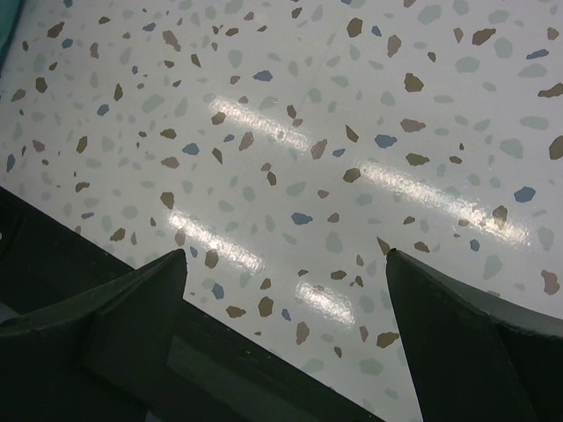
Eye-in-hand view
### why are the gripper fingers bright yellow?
They aren't, they're black.

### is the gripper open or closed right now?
It's open, with a wide gap between the two fingers.

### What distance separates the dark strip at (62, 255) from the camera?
Approx. 37.6 centimeters.

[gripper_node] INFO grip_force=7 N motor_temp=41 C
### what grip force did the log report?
The log reported a grip force of 7 N.

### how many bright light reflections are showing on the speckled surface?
Four streaks

